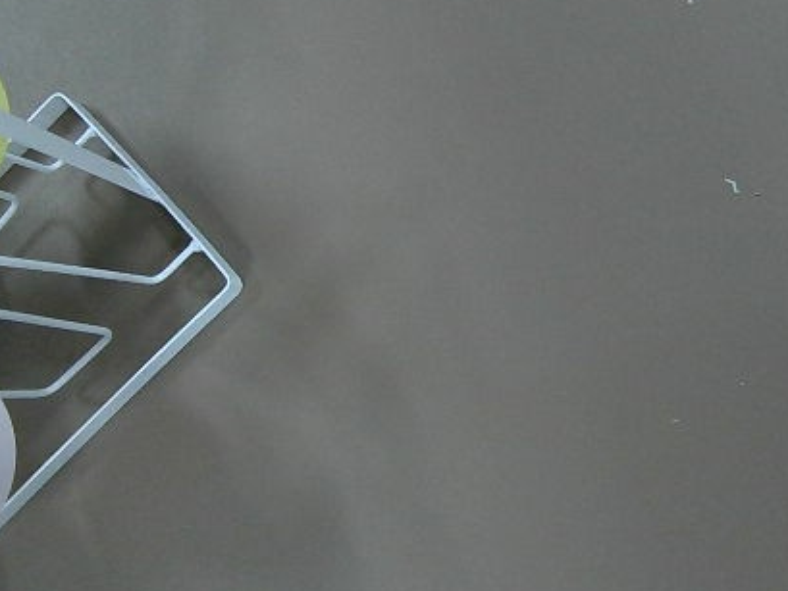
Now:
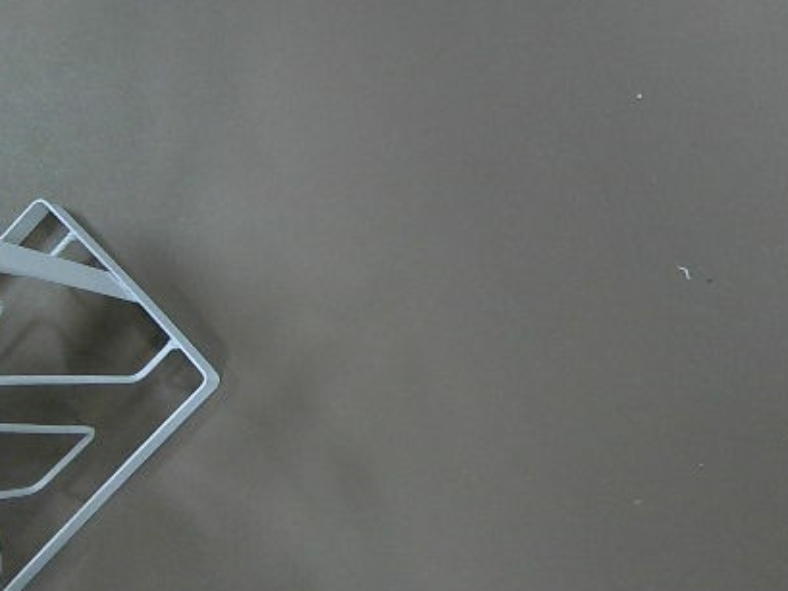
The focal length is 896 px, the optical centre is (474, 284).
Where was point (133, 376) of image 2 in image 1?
[153, 277]
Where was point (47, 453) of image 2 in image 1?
[62, 356]
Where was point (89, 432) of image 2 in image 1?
[106, 334]
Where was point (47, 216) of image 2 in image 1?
[65, 111]
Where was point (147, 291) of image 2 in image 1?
[168, 192]
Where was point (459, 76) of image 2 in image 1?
out of view
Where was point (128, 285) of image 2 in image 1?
[148, 184]
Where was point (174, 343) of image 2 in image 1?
[196, 245]
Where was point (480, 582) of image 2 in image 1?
[508, 497]
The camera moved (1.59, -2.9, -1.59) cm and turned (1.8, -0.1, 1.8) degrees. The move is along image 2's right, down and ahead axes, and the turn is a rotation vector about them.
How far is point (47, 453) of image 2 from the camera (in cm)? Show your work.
In image 1: (62, 356)
Lens distortion: small
Corrected for the turn = (62, 356) rotated by (-1.8, 0.1, -1.8) degrees = (65, 397)
Disparity in y = 397 - 453 = -56 px
Pixels from centre = 397 - 284 = 113 px
Depth = (focal length * move down - pixels from centre * move ahead) / disparity = (896 * (-2.9) - 113 * (-1.59)) / (-56) = (-2598.4 - (-179.67)) / (-56) = -2418.73 / (-56) = 43.2 cm
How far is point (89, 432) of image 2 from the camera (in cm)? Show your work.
In image 1: (106, 334)
Lens distortion: small
Corrected for the turn = (106, 334) rotated by (-1.8, 0.1, -1.8) degrees = (109, 374)
Disparity in y = 374 - 432 = -58 px
Pixels from centre = 374 - 284 = 90 px
Depth = (focal length * move down - pixels from centre * move ahead) / disparity = (896 * (-2.9) - 90 * (-1.59)) / (-58) = (-2598.4 - (-143.1)) / (-58) = -2455.3 / (-58) = 42.3 cm
